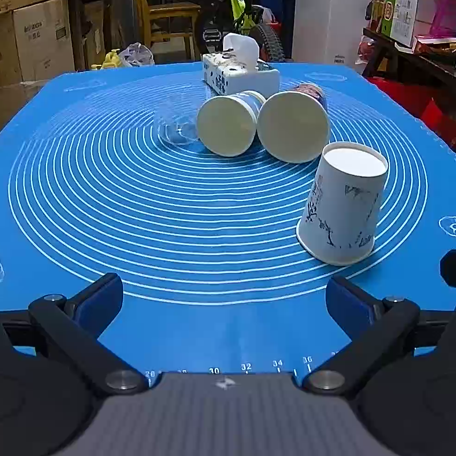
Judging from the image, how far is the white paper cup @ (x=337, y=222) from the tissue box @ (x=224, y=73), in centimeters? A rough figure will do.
It comes to 34 centimeters.
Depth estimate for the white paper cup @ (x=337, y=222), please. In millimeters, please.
About 246 millimeters from the camera.
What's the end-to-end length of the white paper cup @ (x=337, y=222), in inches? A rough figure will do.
Looks like 4 inches.
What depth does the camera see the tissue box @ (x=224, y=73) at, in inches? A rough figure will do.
Looks like 20 inches.
